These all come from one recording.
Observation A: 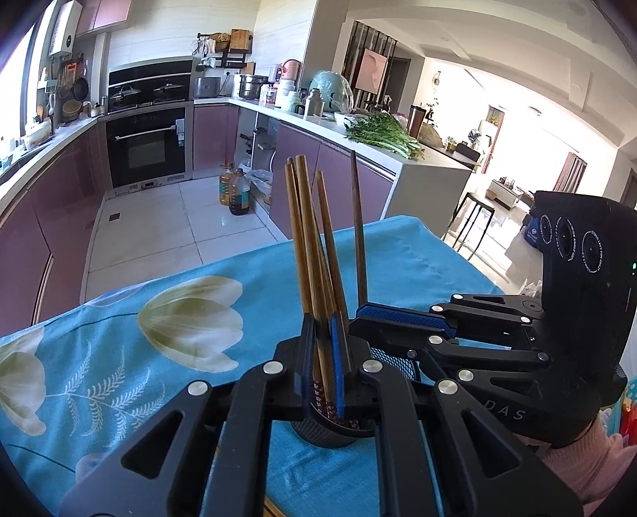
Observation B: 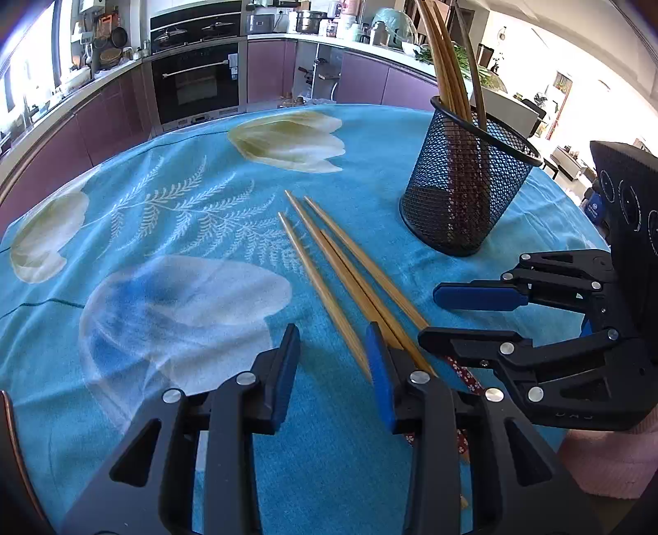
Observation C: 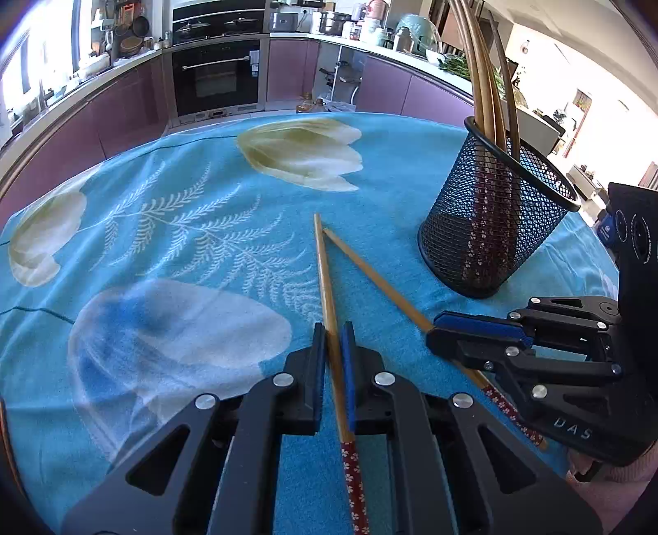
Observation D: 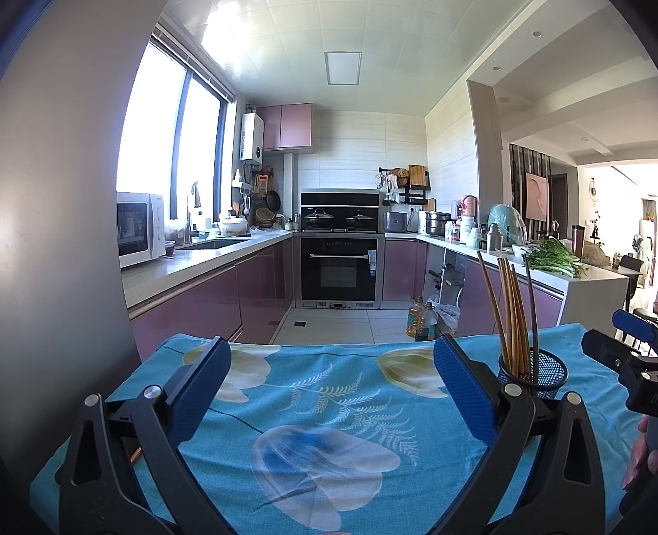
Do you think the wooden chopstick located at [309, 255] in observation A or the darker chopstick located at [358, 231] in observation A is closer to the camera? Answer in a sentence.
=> For the wooden chopstick located at [309, 255] in observation A versus the darker chopstick located at [358, 231] in observation A, closer to the camera is the wooden chopstick.
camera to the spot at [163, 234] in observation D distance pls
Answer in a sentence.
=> Measured from the camera, the spot at [163, 234] in observation D is 32.7 inches away.
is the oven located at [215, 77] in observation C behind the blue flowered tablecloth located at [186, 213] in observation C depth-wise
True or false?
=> true
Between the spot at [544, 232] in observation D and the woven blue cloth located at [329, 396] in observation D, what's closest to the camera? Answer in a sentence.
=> Of the woven blue cloth located at [329, 396] in observation D and the spot at [544, 232] in observation D, the one nearer the lens is the woven blue cloth located at [329, 396] in observation D.
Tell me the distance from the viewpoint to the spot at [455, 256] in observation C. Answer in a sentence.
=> The depth of the spot at [455, 256] in observation C is 6.0 inches.
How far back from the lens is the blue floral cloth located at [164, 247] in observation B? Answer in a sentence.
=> The blue floral cloth located at [164, 247] in observation B is at a depth of 5.8 inches.
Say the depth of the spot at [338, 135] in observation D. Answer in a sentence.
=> As far as I can tell, the spot at [338, 135] in observation D is 109.8 inches from the camera.
